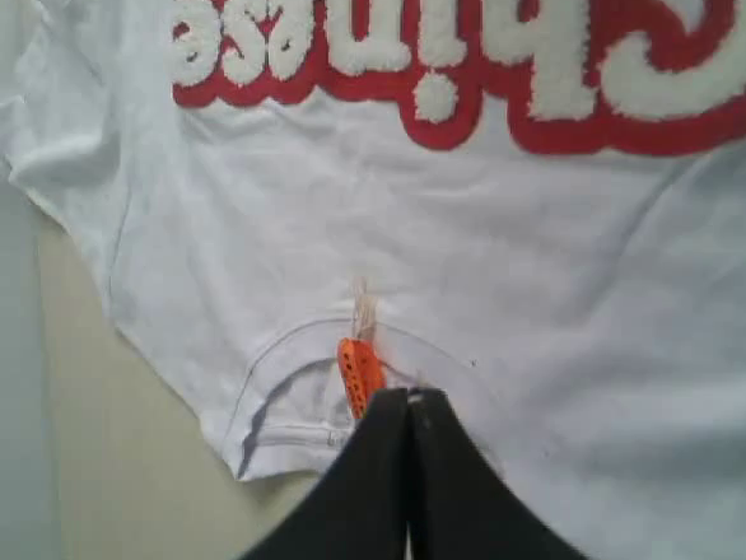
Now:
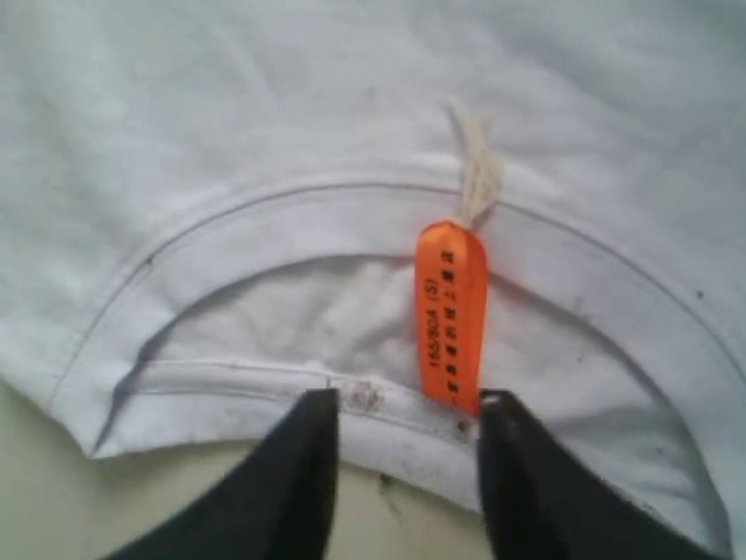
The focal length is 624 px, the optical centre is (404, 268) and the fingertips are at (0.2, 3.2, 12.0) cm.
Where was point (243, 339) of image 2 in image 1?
[293, 411]
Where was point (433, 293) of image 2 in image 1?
[347, 377]
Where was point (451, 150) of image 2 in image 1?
[351, 297]
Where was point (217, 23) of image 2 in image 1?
[261, 249]
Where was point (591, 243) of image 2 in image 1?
[418, 339]
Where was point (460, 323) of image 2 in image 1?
[361, 392]
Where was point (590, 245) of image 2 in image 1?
[418, 340]
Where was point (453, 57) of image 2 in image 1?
[346, 252]
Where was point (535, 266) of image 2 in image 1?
[398, 355]
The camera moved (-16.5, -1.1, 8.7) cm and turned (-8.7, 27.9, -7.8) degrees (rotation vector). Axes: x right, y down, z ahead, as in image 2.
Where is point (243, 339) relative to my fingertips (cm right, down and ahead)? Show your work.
Same point in image 1: (293, 411)
Lens distortion: small
With the camera's turn undone = (293, 411) rotated by (8.7, -27.9, 7.8) degrees = (-93, 291)
Shift in x = -93 - 243 = -336 px
Pixels from centre = -93 - 404 = -497 px
Depth = (focal length * move right - pixels from centre * move ahead) / shift = (624 * (-16.5) - (-497) * 8.7) / (-336) = (-10296 - (-4323.9)) / (-336) = -5972.1 / (-336) = 17.8 cm
Right of the camera = (x - centre x) * depth / focal length = (243 - 404) * 17.8 / 624 = -4.6 cm
Down from the camera = (y - centre y) * depth / focal length = (339 - 268) * 17.8 / 624 = 2.0 cm
From the fingertips = (right, down, depth) - fingertips = (-4.6, 2.0, 17.8) - (0.2, 3.2, 12.0) = (-4.8, -1.2, 5.8) cm
Would the fingertips close on that exact spot? no
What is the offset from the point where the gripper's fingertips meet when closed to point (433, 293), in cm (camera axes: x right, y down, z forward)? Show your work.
Same point in image 1: (347, 377)
Lens distortion: small
With the camera's turn undone = (347, 377) rotated by (8.7, -27.9, 7.8) degrees = (-10, 257)
Shift in x = -10 - 433 = -443 px
Pixels from centre = -10 - 404 = -414 px
Depth = (focal length * move right - pixels from centre * move ahead) / shift = (624 * (-16.5) - (-414) * 8.7) / (-443) = (-10296 - (-3601.8)) / (-443) = -6694.2 / (-443) = 15.1 cm
Right of the camera = (x - centre x) * depth / focal length = (433 - 404) * 15.1 / 624 = 0.7 cm
Down from the camera = (y - centre y) * depth / focal length = (293 - 268) * 15.1 / 624 = 0.6 cm
From the fingertips = (right, down, depth) - fingertips = (0.7, 0.6, 15.1) - (0.2, 3.2, 12.0) = (0.5, -2.6, 3.1) cm
Would the fingertips close on that exact spot? no
